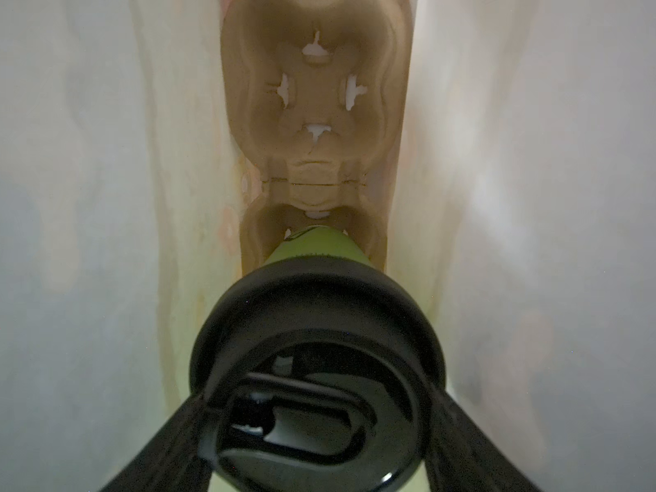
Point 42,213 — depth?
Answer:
Approx. 178 millimetres
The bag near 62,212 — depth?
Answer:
Approx. 180 millimetres
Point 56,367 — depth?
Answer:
Approx. 185 millimetres
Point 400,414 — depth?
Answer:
Approx. 78 millimetres
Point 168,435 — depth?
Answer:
Approx. 69 millimetres
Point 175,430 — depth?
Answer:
Approx. 71 millimetres
